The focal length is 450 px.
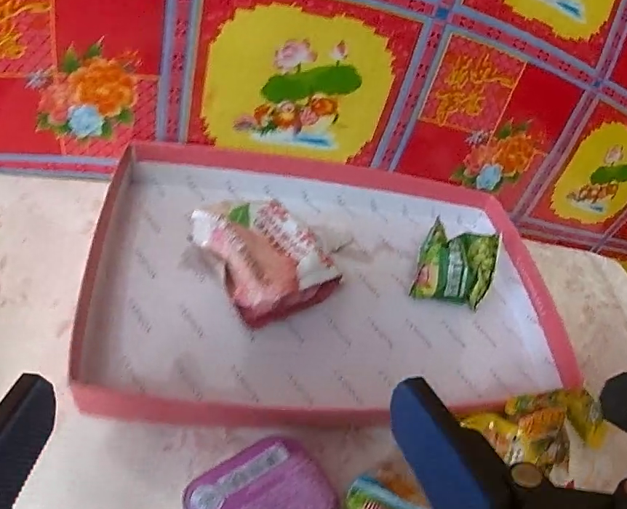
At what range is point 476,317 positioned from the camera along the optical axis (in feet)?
0.940

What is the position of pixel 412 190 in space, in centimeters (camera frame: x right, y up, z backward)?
(7.6, 4.7, -32.8)

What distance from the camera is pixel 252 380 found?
20.9 centimetres

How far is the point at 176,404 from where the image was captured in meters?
0.160

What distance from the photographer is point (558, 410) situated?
0.689 feet

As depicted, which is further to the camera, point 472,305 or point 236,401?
point 472,305

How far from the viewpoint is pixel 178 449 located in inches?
6.89

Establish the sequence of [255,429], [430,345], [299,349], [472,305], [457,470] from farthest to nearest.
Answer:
[472,305] → [430,345] → [299,349] → [255,429] → [457,470]

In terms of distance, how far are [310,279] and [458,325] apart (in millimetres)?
114

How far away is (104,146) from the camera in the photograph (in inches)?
10.37

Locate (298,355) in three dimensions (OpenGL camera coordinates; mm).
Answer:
(-7, -52, -227)

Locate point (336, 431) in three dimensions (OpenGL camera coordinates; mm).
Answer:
(14, -85, -204)

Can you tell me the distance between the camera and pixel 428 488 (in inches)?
3.43

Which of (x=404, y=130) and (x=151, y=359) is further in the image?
(x=404, y=130)

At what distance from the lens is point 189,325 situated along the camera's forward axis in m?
0.219

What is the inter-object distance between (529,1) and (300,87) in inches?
6.54

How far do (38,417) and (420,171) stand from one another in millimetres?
294

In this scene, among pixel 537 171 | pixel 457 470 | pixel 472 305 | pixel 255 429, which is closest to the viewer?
pixel 457 470

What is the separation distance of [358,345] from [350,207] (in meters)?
0.117

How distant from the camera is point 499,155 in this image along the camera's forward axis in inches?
12.54

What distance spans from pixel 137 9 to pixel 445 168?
0.237m

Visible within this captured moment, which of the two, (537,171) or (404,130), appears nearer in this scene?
(404,130)

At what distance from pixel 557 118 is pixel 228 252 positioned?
0.884 ft
